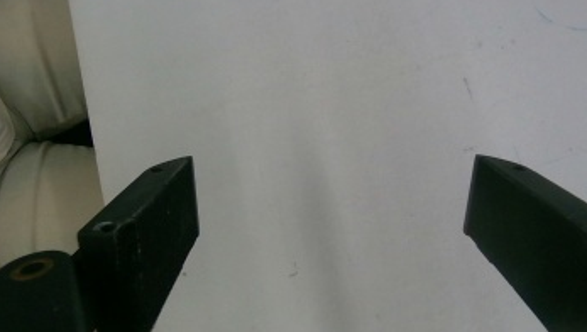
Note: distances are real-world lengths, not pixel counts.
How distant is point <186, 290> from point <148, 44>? About 15.9 cm, straight-line.
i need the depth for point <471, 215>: Point <471, 215> sits about 10.4 cm away.
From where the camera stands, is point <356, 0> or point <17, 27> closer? Pretty sure it's point <356, 0>.
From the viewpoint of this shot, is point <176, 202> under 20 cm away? Yes.
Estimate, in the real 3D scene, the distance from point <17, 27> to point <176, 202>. Close to 39.9 cm.
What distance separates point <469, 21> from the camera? Approximately 23.8 cm.
